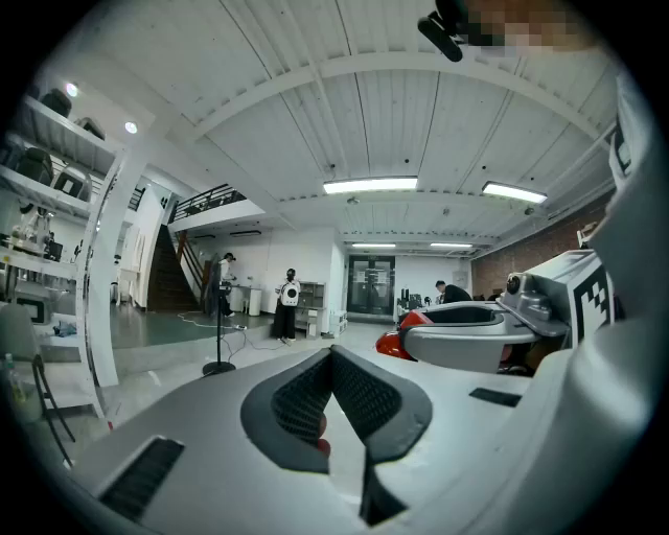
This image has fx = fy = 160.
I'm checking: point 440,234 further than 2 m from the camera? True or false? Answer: True.
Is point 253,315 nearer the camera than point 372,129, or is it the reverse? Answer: Between point 253,315 and point 372,129, the one more in the foreground is point 372,129.
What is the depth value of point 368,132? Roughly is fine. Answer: The z-distance from the camera to point 368,132 is 1.5 m.
